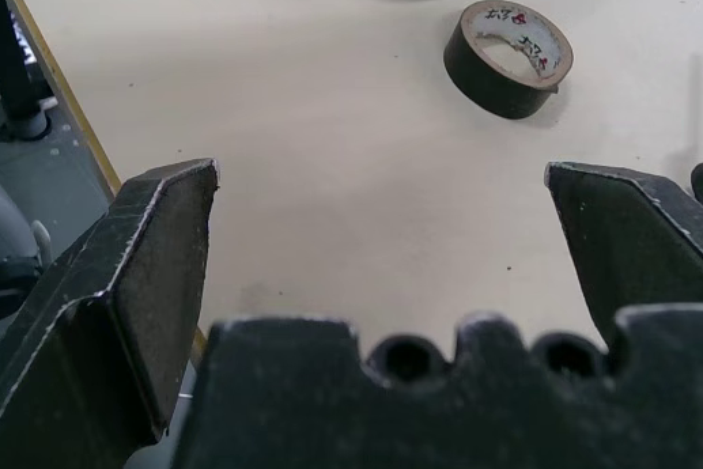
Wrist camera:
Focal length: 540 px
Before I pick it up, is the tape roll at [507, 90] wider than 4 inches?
No.

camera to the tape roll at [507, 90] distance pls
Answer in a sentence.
The camera is separated from the tape roll at [507, 90] by 19.6 centimetres.

